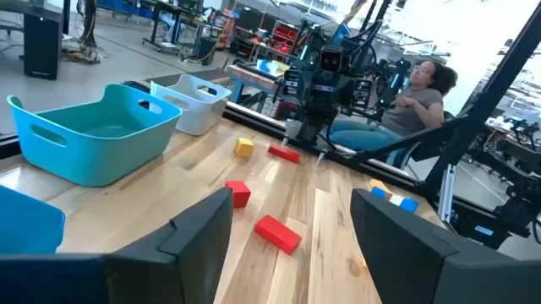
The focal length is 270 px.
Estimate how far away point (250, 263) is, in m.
0.32
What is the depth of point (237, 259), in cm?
31.7
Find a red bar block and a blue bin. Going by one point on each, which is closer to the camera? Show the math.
Red bar block: pixel (282, 152), depth ~ 64.5 cm
Blue bin: pixel (89, 140), depth ~ 29.7 cm
Depths: 29.7 < 64.5
Closer: blue bin
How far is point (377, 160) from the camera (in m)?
0.79
